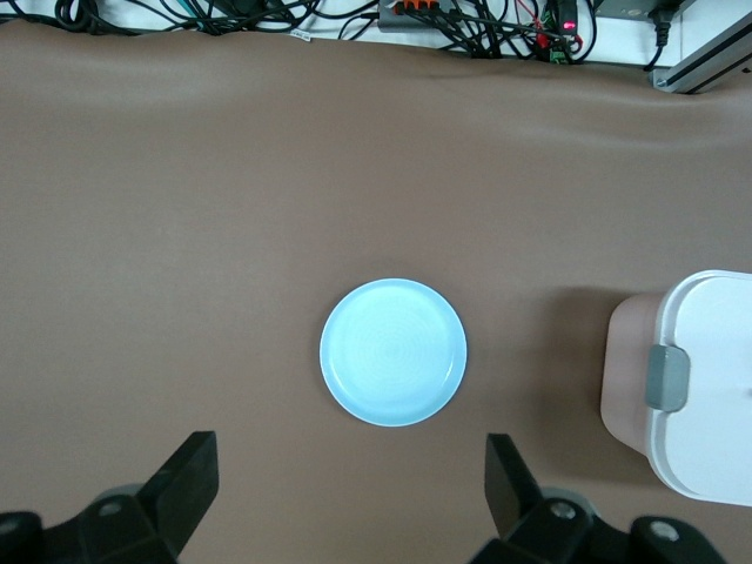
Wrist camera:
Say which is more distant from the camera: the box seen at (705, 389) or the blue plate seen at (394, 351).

blue plate

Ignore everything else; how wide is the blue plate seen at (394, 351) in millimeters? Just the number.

187

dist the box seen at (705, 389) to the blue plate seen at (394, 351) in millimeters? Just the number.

339

